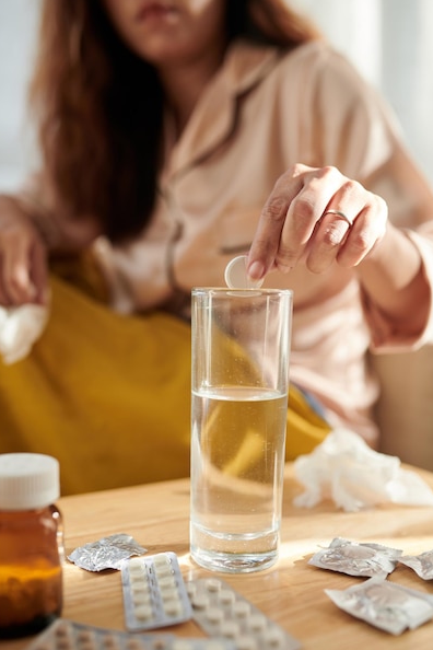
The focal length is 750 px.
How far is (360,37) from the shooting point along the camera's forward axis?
5.32 feet

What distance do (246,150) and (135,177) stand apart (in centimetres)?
25

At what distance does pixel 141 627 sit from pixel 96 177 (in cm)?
103

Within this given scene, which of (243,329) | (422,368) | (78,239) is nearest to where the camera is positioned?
(243,329)

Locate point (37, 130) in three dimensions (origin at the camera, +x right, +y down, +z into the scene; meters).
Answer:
(-0.35, -0.38, 1.47)

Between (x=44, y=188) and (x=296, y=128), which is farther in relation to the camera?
(x=44, y=188)

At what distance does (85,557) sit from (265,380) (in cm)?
19

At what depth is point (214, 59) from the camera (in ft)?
4.41

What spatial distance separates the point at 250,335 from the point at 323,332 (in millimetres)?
625

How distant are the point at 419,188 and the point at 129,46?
0.64 meters

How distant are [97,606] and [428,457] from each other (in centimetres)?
72

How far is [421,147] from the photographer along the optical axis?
1.47 m

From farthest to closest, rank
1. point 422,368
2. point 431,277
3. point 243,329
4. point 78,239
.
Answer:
1. point 78,239
2. point 422,368
3. point 431,277
4. point 243,329

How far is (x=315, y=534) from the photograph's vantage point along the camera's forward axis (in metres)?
0.65

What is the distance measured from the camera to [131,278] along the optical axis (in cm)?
135

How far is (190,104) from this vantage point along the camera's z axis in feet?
4.52

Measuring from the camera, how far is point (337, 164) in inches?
43.7

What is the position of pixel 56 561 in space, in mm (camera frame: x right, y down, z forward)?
(-98, 145, 461)

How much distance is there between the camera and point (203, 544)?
0.56 metres

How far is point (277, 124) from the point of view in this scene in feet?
3.95

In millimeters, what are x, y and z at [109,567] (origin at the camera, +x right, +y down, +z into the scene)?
(-79, 180, 556)
